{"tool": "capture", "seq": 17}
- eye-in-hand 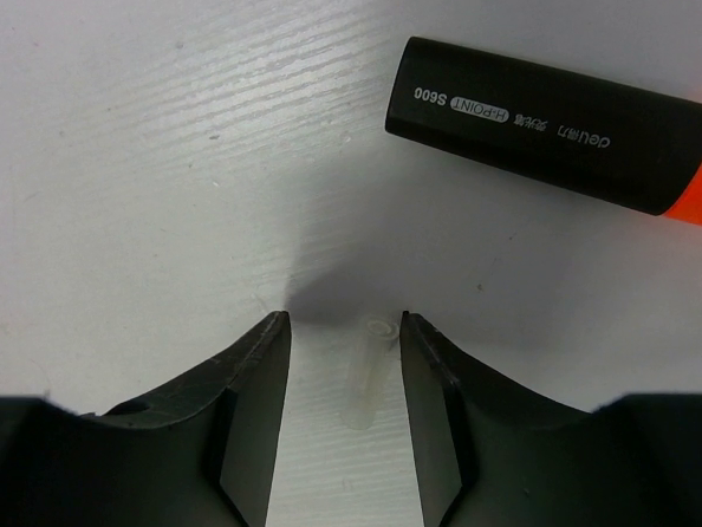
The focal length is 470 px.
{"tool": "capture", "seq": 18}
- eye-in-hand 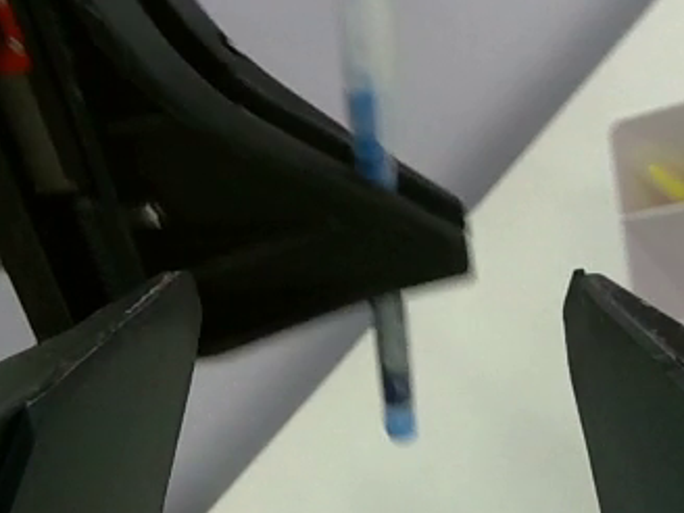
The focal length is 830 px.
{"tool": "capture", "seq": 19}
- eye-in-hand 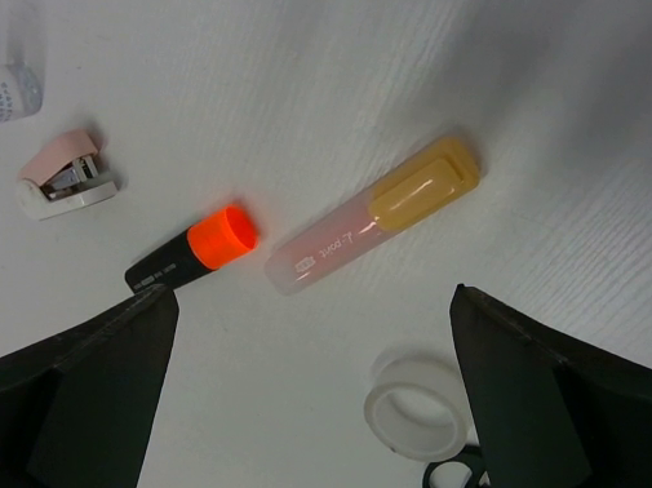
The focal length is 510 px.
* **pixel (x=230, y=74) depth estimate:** 0.237 m
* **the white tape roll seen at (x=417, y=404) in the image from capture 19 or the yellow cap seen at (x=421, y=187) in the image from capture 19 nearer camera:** the yellow cap
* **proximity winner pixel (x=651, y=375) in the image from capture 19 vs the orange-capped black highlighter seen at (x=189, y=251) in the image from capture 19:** pixel (x=651, y=375) in the image from capture 19
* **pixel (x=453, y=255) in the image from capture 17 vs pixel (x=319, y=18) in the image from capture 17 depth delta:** 0.021 m
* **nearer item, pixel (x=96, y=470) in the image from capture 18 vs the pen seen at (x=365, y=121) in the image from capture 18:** pixel (x=96, y=470) in the image from capture 18
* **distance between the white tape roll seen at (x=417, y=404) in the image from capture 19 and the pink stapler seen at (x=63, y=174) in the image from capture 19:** 0.234 m
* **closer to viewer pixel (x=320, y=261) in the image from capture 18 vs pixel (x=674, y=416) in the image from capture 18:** pixel (x=674, y=416) in the image from capture 18
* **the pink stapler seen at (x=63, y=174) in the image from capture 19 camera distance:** 0.285 m
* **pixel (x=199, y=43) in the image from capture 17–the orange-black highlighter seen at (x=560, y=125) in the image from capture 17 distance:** 0.096 m
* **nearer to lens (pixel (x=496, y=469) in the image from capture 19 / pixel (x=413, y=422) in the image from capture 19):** pixel (x=496, y=469) in the image from capture 19
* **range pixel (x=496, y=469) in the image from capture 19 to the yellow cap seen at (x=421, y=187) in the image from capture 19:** 0.114 m
